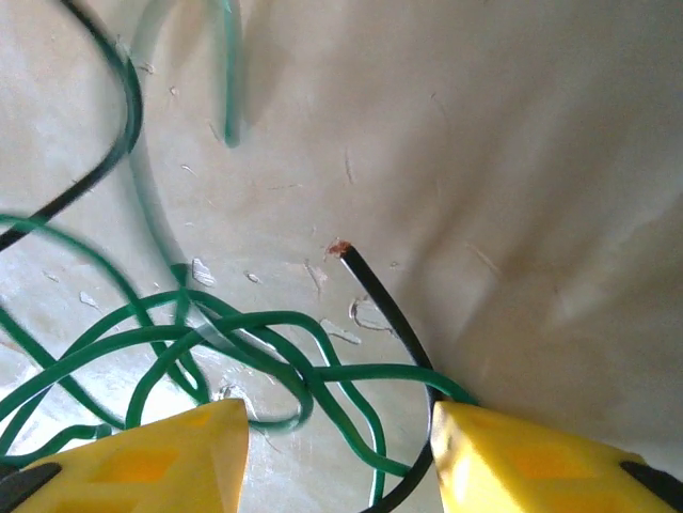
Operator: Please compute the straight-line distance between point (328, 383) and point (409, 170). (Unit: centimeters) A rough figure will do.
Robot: 6 cm.
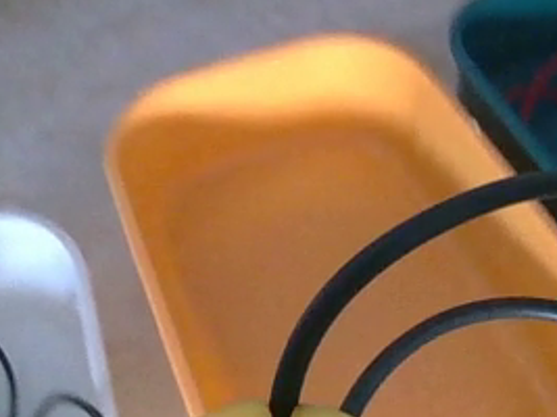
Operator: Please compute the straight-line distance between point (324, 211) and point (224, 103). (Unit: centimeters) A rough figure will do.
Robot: 8 cm.
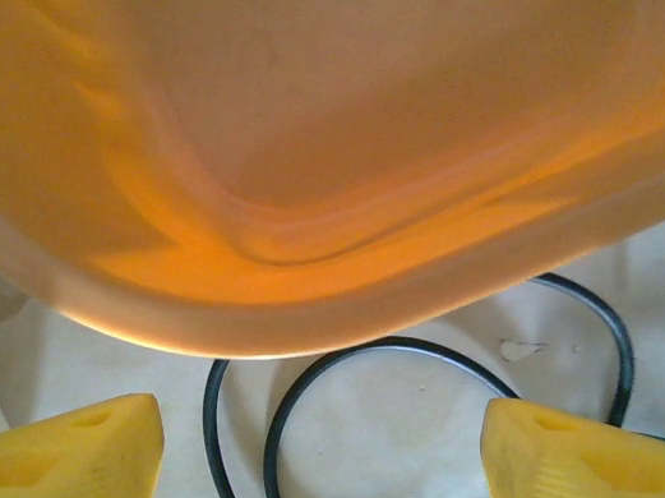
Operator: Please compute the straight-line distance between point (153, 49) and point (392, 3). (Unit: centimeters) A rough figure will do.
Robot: 6 cm.
